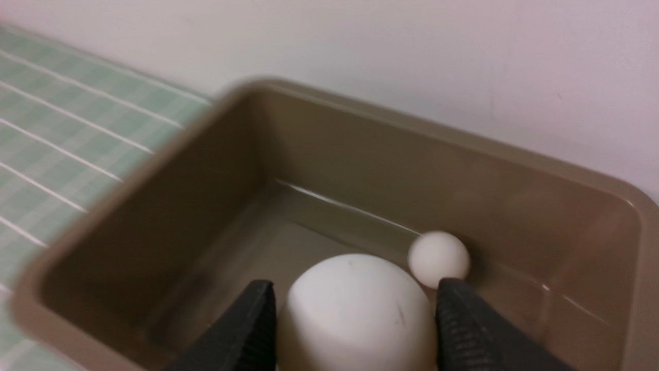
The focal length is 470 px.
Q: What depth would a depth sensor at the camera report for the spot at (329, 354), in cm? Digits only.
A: 9.9
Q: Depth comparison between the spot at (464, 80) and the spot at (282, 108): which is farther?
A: spot at (282, 108)
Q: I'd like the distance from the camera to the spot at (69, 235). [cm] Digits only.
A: 27.5
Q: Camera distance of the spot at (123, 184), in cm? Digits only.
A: 29.6
